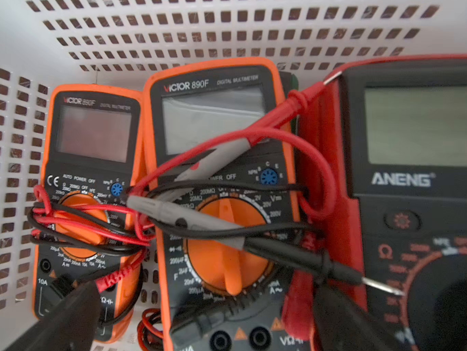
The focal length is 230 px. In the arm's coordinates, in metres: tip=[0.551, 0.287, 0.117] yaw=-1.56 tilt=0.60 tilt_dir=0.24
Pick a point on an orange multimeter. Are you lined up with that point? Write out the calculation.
Orange multimeter: at (93, 164)
Spot straight below the gripper: (212, 277)
Gap right in the picture ≈ -0.089 m
Gap up in the picture ≈ 0.056 m
Picture right, in the arm's axes = (cos(yaw), sin(yaw)) = (cos(-1.56), sin(-1.56)) = (0.011, -1.000)
Picture up, in the arm's axes = (-sin(yaw), cos(yaw)) = (1.000, 0.011)
Move = gap right · picture right + gap up · picture up = -0.089 · (0.011, -1.000) + 0.056 · (1.000, 0.011) = (0.055, 0.090) m
Target = tip + move = (0.551, 0.287) + (0.055, 0.090) = (0.606, 0.377) m
Distance to move = √(0.055² + 0.090²) = 0.105 m
Lined up (within 0.02 m)? 0.105 ≥ 0.02, so no
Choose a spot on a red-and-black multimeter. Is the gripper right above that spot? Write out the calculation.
Red-and-black multimeter: at (424, 129)
Spot straight below the gripper: (212, 277)
Gap right in the picture ≈ 0.093 m
Gap up in the picture ≈ 0.065 m
Picture right, in the arm's axes = (cos(yaw), sin(yaw)) = (cos(-1.56), sin(-1.56)) = (0.011, -1.000)
Picture up, in the arm's axes = (-sin(yaw), cos(yaw)) = (1.000, 0.011)
Move = gap right · picture right + gap up · picture up = 0.093 · (0.011, -1.000) + 0.065 · (1.000, 0.011) = (0.066, -0.092) m
Target = tip + move = (0.551, 0.287) + (0.066, -0.092) = (0.617, 0.195) m
Distance to move = √(0.066² + (-0.092)²) = 0.113 m
Lined up (within 0.02 m)? 0.113 ≥ 0.02, so no
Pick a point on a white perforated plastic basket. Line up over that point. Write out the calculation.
White perforated plastic basket: at (8, 25)
Spot straight below the gripper: (212, 277)
Gap right in the picture ≈ -0.141 m
Gap up in the picture ≈ 0.142 m
Picture right, in the arm's axes = (cos(yaw), sin(yaw)) = (cos(-1.56), sin(-1.56)) = (0.011, -1.000)
Picture up, in the arm's axes = (-sin(yaw), cos(yaw)) = (1.000, 0.011)
Move = gap right · picture right + gap up · picture up = -0.141 · (0.011, -1.000) + 0.142 · (1.000, 0.011) = (0.140, 0.143) m
Target = tip + move = (0.551, 0.287) + (0.140, 0.143) = (0.691, 0.430) m
Distance to move = √(0.140² + 0.143²) = 0.200 m
Already lined up (within 0.02 m)? 0.200 ≥ 0.02, so no
